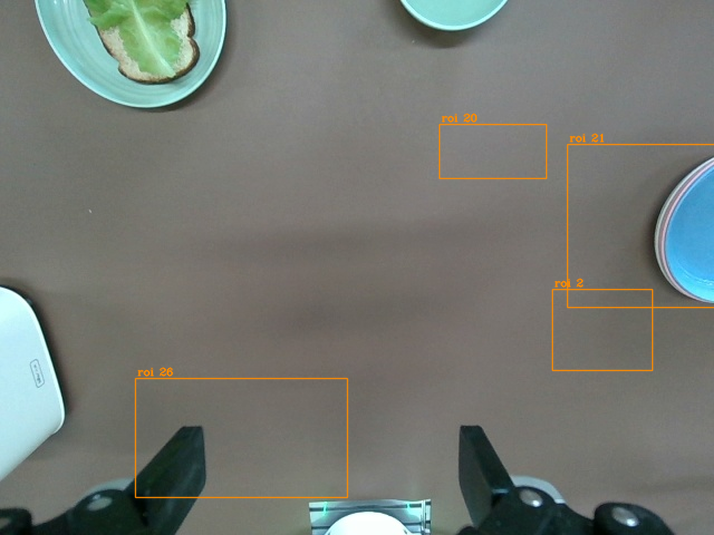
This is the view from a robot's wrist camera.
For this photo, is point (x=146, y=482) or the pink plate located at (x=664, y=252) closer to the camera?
point (x=146, y=482)
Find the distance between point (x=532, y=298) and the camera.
around 58.3 cm
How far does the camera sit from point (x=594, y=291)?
around 58.1 cm
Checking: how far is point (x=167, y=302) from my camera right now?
around 58.1 cm
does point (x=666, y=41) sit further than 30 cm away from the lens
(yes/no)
yes
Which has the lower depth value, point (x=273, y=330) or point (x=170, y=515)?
point (x=170, y=515)
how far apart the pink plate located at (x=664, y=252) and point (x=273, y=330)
around 51.5 cm
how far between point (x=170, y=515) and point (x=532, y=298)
around 54.4 cm
